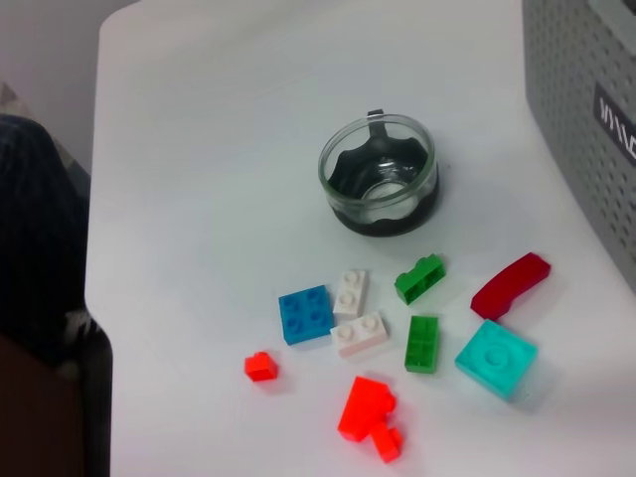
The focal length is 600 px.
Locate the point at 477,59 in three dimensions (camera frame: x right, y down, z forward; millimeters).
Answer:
(119, -141, 471)

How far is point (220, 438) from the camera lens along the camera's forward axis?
0.356 m

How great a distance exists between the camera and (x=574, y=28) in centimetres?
29.0

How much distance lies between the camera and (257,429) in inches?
13.88

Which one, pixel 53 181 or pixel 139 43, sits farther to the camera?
pixel 53 181

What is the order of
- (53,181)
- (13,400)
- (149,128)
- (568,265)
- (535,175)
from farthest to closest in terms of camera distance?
(53,181) → (13,400) → (149,128) → (535,175) → (568,265)

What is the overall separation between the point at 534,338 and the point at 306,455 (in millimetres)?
142

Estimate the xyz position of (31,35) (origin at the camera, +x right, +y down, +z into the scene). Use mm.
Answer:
(-346, -244, 718)

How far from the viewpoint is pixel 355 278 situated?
1.238 ft

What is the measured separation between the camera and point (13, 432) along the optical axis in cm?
97.7

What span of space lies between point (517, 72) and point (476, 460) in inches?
11.20

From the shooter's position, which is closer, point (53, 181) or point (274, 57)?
point (274, 57)

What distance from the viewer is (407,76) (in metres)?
0.483

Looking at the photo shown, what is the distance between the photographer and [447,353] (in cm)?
34.5

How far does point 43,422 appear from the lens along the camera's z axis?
1.063 m

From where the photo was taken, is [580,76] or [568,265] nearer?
[580,76]

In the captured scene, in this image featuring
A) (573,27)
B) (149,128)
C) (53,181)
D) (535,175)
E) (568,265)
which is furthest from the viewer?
(53,181)

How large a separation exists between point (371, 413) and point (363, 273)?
0.302 feet

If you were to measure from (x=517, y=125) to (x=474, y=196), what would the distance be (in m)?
0.065

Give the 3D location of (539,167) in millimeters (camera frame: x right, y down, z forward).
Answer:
(141, -48, 397)

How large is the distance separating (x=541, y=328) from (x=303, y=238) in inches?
6.59

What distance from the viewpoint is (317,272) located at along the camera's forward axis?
0.402 m

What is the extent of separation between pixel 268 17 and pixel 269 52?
0.170ft
